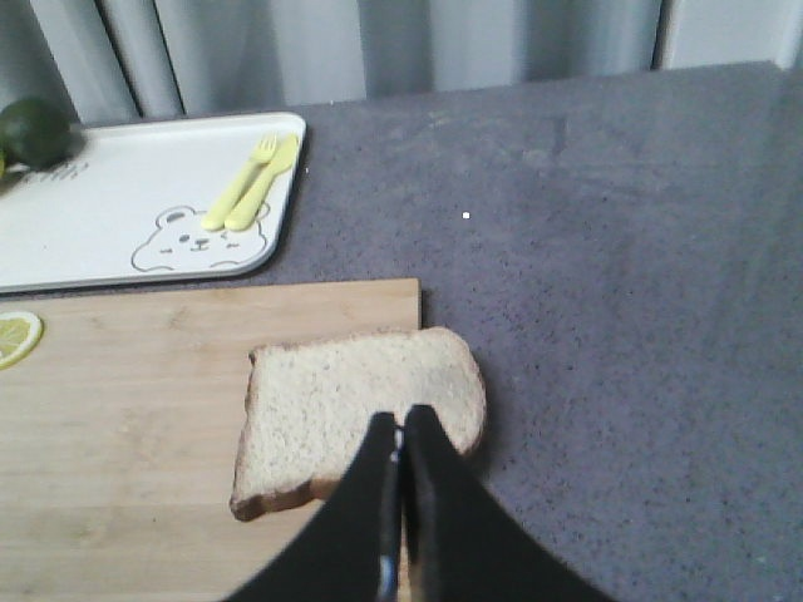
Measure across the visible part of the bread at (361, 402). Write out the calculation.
Physical span: about 13.8 cm
Endpoints: (240, 437), (478, 370)
Apparent span = sqrt((478 - 240)^2 + (437 - 370)^2) = 247 px
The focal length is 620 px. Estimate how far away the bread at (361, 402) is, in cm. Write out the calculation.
Distance from the camera = focal length * physical span / apparent span = 620 * 13.8 / 247 = 34.6 cm
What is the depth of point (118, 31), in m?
0.675
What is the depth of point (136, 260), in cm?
51.9
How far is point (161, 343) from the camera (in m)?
0.425
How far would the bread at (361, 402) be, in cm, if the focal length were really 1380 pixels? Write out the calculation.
Distance from the camera = focal length * physical span / apparent span = 1380 * 13.8 / 247 = 77.1 cm
